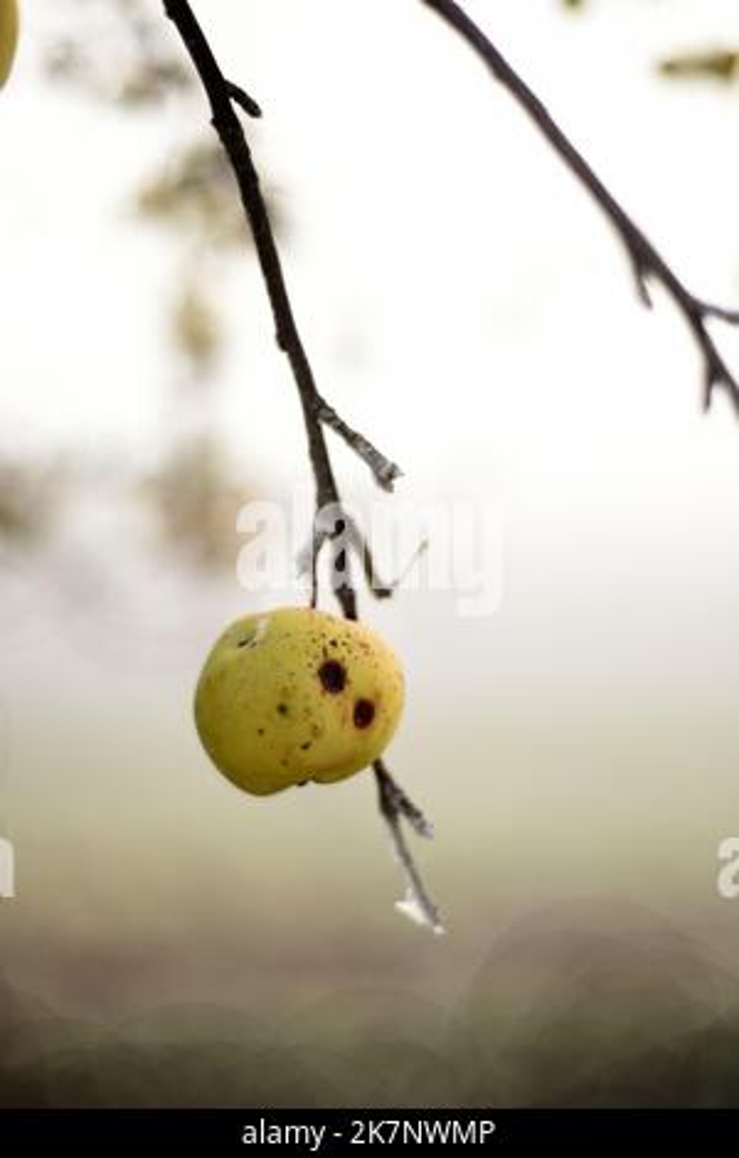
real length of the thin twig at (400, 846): 2.3 inches.
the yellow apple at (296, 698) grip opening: 2.5 inches.
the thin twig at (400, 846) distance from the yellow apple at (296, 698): 2.8 inches.
